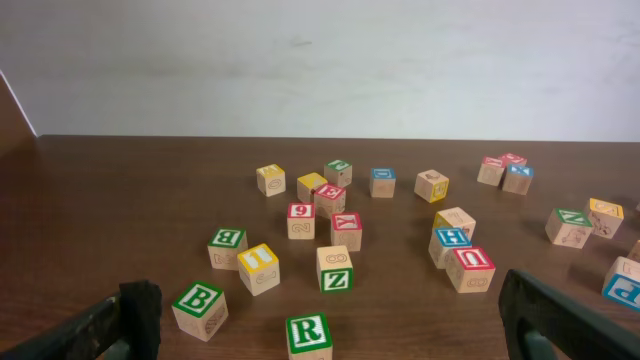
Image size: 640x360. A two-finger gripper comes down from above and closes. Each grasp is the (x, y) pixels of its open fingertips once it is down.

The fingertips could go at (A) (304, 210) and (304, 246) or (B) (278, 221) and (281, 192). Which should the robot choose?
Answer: A

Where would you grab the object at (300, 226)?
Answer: [[281, 230], [320, 224]]

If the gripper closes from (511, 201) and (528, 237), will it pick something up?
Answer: No

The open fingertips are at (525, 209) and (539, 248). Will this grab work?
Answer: No

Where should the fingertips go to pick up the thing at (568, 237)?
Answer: [[539, 229], [591, 237]]

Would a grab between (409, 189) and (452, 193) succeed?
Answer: Yes

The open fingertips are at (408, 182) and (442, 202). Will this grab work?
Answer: Yes

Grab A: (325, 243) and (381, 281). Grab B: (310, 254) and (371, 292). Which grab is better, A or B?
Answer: B

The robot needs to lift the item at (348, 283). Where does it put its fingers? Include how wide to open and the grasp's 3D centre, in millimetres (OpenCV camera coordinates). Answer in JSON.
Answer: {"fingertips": [[306, 279], [358, 272]], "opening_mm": 51, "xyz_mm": [12, 92, 313]}

